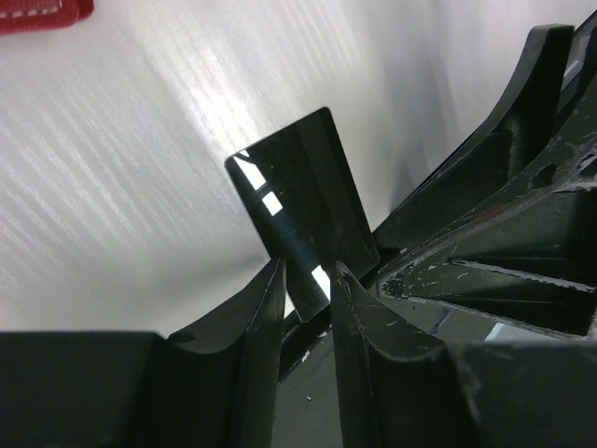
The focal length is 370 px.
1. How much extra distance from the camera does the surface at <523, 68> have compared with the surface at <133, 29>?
0.045 meters
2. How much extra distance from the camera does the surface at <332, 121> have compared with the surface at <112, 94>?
0.048 meters
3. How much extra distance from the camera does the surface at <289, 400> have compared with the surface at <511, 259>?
0.036 meters
